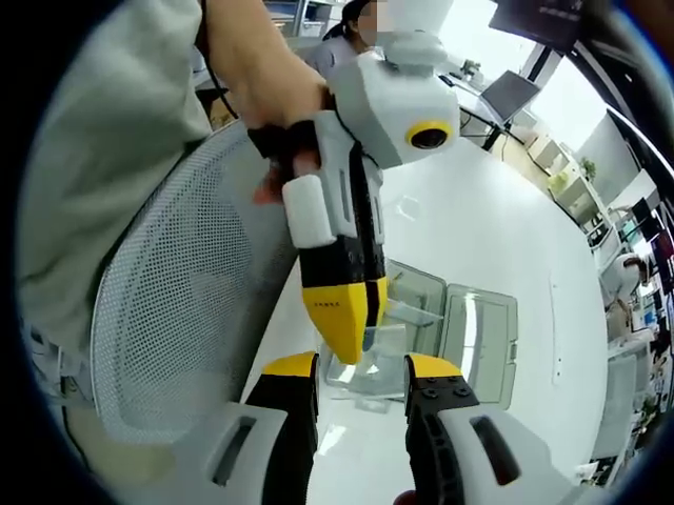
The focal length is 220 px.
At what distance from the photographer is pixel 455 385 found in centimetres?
7.1

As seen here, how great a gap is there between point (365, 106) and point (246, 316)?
0.26m

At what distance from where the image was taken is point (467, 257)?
14.54 inches

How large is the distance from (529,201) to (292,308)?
791mm

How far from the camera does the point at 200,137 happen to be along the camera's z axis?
0.16m

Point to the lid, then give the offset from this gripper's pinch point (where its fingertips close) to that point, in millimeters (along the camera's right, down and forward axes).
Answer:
(479,345), offset (151, 60, 112)

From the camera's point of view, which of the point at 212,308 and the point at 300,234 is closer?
the point at 300,234

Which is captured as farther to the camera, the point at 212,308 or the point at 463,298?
the point at 463,298

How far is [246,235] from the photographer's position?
24.8 centimetres

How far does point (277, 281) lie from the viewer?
289mm

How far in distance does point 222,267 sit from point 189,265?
0.05 m

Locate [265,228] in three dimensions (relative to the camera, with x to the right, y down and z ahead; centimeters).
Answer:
(-11.8, -3.7, 27.5)

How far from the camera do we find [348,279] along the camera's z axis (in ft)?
0.33

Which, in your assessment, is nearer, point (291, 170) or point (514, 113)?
point (291, 170)

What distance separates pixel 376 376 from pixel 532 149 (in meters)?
4.99

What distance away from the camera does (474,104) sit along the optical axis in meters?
0.63

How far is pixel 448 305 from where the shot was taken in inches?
10.65

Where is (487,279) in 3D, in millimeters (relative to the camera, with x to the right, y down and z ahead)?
(244, 42, 358)
